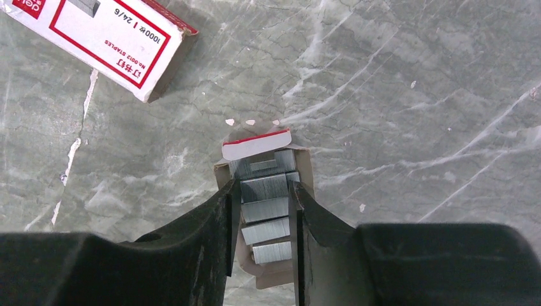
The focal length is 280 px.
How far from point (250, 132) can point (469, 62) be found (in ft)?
0.392

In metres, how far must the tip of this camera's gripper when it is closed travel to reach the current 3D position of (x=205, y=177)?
0.035

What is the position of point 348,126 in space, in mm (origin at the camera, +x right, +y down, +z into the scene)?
(39, -14, 150)

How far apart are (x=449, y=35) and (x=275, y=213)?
0.130 metres

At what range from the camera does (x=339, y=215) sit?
0.553 feet

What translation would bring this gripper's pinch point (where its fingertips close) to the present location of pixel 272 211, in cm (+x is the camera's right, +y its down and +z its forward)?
(0.4, 1.6, 1.1)

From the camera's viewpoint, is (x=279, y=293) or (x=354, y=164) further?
(x=279, y=293)

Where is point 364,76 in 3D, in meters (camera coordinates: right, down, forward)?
(0.046, -0.038, 0.142)

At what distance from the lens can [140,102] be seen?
5.53 inches

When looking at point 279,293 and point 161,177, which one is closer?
point 161,177

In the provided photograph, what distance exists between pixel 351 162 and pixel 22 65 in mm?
173

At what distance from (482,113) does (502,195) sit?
58 millimetres

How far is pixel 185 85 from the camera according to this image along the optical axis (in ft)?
0.455

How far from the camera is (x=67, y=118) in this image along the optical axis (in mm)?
141

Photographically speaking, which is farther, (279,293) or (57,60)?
(279,293)

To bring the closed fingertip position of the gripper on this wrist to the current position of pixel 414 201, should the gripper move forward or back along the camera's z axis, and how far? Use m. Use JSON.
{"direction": "forward", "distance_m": 0.019}

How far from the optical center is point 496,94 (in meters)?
0.148

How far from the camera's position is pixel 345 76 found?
14.1 cm

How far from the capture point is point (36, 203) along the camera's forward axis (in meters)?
0.156

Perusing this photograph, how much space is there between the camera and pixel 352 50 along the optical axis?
13.7 cm

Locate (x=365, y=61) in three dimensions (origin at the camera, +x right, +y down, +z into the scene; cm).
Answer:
(4.6, -4.5, 13.9)

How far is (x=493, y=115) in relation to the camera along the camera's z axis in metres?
0.152

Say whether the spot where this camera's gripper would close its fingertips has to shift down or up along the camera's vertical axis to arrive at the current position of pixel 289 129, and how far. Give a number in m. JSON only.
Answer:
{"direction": "up", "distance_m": 0.030}

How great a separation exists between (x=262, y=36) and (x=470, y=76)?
111 mm

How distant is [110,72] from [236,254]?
12.2 cm
